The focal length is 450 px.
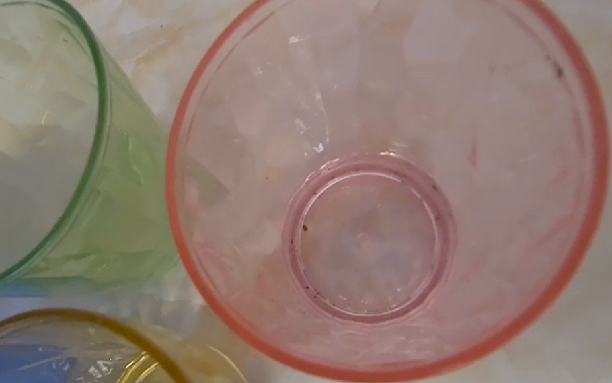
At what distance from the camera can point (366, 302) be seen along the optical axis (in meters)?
0.173

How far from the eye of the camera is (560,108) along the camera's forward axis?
9.9 centimetres

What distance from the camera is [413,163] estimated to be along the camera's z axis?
0.607 ft

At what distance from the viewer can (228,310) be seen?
9.1 cm

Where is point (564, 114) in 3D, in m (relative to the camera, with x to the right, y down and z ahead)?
(0.047, -0.013, 0.097)

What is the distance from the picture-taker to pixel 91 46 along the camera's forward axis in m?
0.115

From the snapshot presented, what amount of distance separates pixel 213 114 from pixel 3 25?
0.079 meters

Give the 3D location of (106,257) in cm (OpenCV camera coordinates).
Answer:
(-5.9, 1.8, 12.5)

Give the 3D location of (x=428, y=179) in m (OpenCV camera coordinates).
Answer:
(0.044, -0.003, 0.183)

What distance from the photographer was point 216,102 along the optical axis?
113mm

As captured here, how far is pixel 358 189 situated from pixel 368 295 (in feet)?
0.130

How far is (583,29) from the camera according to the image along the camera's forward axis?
0.192m

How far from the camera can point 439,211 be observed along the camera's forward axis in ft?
0.588

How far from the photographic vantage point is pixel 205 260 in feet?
0.324
